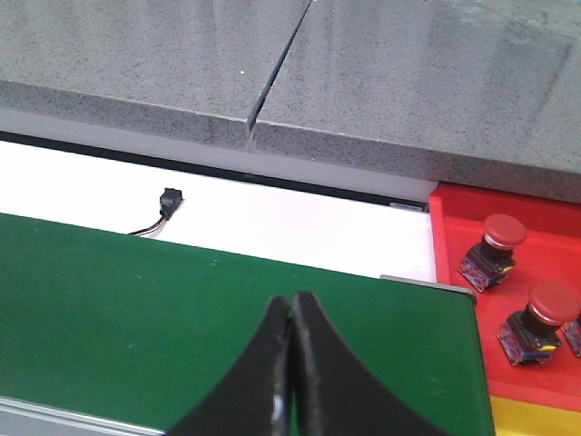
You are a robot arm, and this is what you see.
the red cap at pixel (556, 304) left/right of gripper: Right.
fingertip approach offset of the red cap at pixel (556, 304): 207 mm.
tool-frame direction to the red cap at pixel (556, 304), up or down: Down.
